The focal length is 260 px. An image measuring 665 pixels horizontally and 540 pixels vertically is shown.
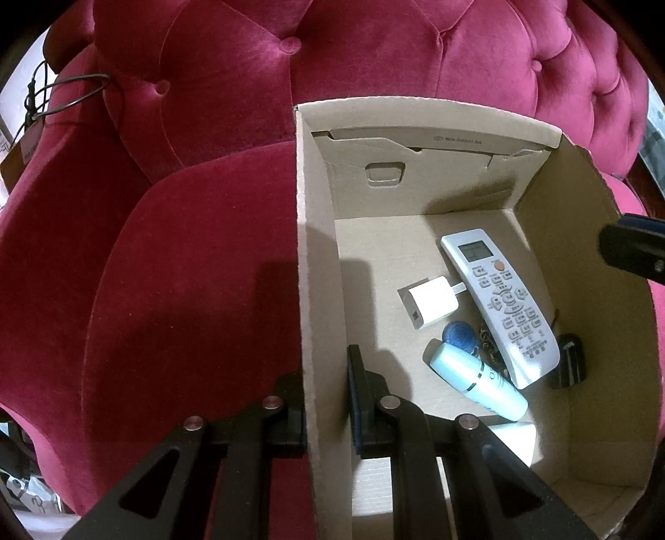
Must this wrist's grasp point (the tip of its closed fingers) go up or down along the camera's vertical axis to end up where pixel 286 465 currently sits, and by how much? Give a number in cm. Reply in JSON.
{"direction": "down", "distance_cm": 9.1}

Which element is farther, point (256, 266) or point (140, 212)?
point (140, 212)

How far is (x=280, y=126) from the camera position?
291mm

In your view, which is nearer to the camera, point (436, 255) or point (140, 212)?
point (436, 255)

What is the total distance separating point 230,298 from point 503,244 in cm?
25.7

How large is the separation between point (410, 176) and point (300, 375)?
166mm

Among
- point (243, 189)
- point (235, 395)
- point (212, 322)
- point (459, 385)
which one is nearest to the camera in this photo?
point (459, 385)

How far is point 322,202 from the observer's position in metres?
0.12

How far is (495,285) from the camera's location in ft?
0.53

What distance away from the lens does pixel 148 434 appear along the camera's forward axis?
0.16 m

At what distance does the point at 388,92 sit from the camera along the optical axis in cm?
24.7

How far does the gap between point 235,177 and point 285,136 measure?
3.63 inches

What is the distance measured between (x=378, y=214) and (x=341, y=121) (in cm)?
10.1

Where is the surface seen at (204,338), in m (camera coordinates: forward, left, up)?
(0.194, 0.103, -0.043)

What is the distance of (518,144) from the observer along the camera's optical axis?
5.36 inches

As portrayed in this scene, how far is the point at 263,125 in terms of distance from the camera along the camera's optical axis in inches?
11.27

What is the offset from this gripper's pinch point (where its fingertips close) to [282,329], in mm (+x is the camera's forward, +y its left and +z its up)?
(61, 34, 2)

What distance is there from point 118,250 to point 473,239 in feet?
1.35

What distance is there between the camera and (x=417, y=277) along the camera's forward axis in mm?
197

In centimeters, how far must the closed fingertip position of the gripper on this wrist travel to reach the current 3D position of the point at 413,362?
7.7

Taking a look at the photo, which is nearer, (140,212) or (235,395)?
(235,395)

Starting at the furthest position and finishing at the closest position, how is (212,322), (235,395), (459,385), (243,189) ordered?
1. (243,189)
2. (212,322)
3. (235,395)
4. (459,385)

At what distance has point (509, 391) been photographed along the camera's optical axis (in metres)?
0.14

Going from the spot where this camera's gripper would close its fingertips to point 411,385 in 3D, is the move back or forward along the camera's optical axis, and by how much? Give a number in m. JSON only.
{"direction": "forward", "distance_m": 0.035}

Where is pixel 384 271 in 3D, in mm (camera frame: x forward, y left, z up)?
(202, -46, 12)

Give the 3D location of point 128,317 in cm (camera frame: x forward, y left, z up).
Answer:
(21.1, 21.1, -3.3)

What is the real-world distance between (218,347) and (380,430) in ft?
0.52
